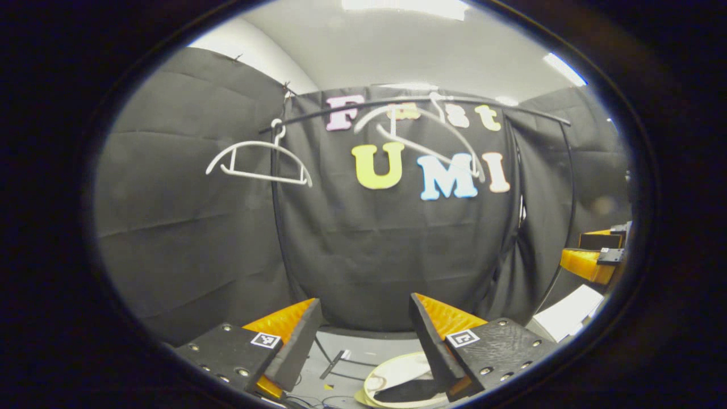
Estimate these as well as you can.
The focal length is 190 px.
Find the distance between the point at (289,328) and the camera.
3.2 inches
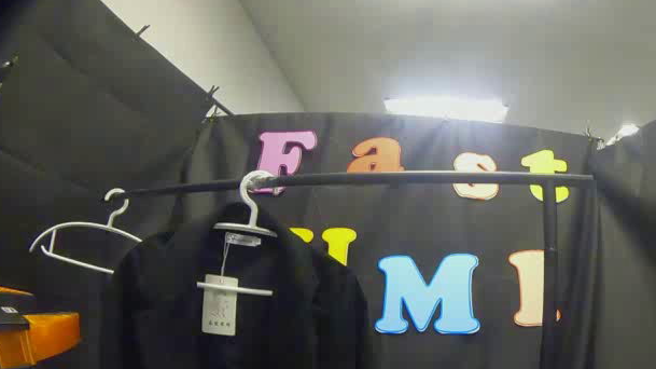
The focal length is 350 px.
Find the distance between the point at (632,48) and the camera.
61.2 inches
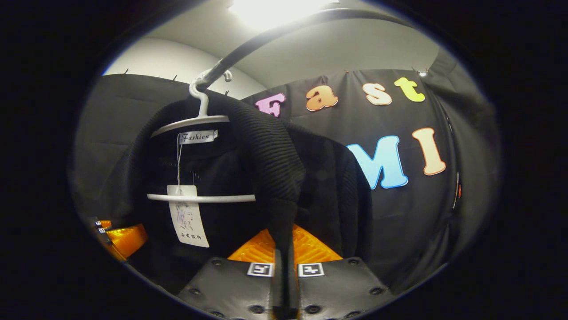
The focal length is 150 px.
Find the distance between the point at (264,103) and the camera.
41.0 inches
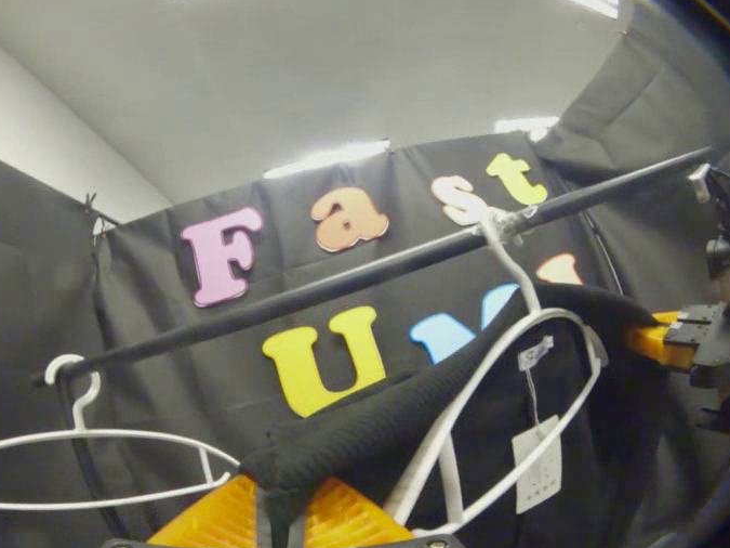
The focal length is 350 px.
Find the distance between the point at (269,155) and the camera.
93.6 inches
